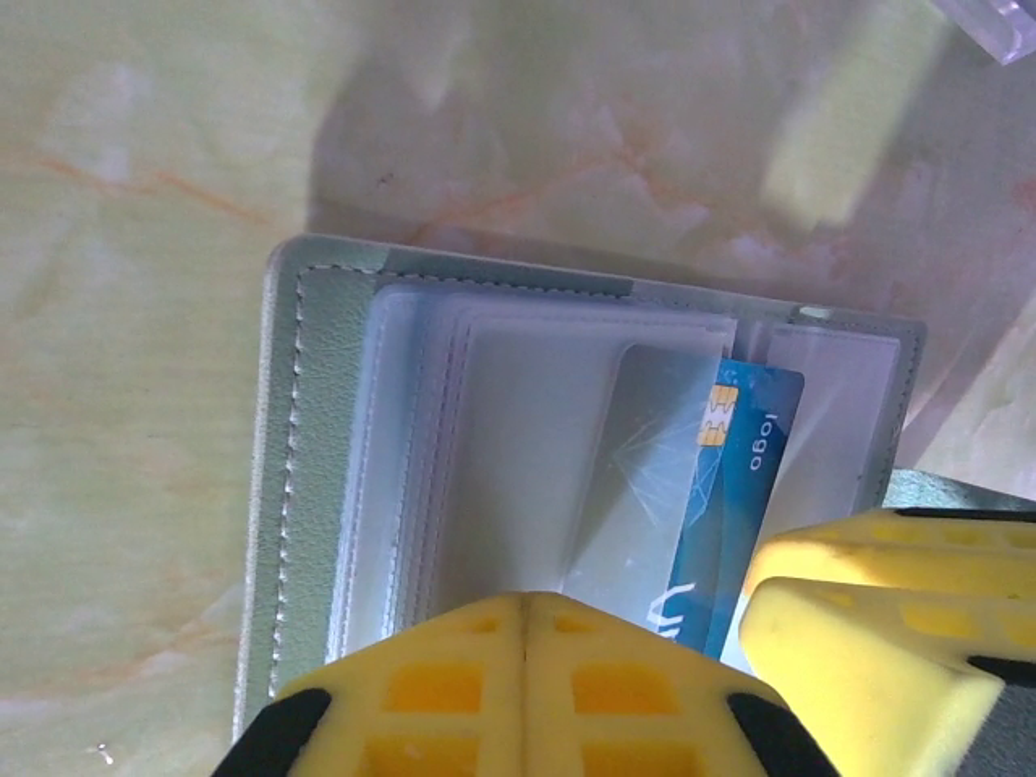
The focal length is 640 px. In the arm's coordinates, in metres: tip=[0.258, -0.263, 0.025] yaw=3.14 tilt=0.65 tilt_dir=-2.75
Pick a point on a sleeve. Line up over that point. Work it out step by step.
Sleeve: at (648, 470)
Going straight down, the gripper lands at: (510, 574)
Offset right in the image ~ 0.028 m
Offset up in the image ~ 0.011 m
Image right, in the arm's axes = (cos(yaw), sin(yaw)) = (cos(3.14), sin(3.14)) = (-1.000, 0.002)
Image up, in the arm's axes = (-sin(yaw), cos(yaw)) = (-0.002, -1.000)
Move = offset right * image right + offset up * image up = 0.028 * (-1.000, 0.002) + 0.011 * (-0.002, -1.000) = (-0.028, -0.011) m
Target = tip + move = (0.258, -0.263) + (-0.028, -0.011) = (0.230, -0.274) m
Length of the move = sqrt((-0.028)**2 + (-0.011)**2) = 0.030 m
Lined up already (within 0.02 m)? 0.030 >= 0.02, so no
